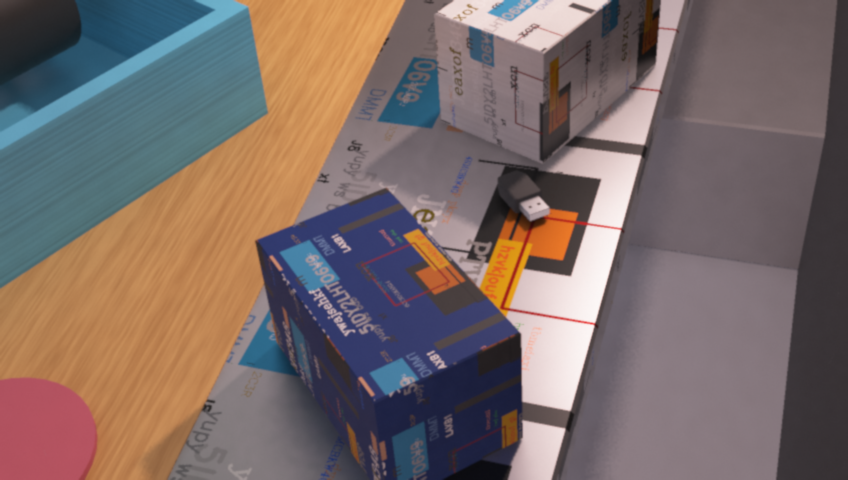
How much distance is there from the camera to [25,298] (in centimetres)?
60.4

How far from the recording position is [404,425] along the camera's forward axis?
465mm

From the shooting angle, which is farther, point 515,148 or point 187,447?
point 515,148

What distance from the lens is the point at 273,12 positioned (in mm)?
812

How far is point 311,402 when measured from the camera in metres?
0.539

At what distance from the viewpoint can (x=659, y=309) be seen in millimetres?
1704

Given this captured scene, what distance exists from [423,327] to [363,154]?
8.90 inches

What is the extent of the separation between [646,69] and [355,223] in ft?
0.908

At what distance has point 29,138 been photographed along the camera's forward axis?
0.588 meters

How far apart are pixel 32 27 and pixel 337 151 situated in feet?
0.659

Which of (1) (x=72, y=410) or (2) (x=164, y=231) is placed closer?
(1) (x=72, y=410)

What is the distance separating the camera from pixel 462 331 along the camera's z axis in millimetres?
473

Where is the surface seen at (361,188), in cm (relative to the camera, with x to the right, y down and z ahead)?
(-3.6, -2.9, 65.8)

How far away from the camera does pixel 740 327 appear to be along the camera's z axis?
1.666m

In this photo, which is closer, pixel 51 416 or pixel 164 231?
pixel 51 416

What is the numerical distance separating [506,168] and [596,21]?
0.096 meters

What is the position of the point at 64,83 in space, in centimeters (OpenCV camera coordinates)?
(-23.5, -10.2, 75.4)
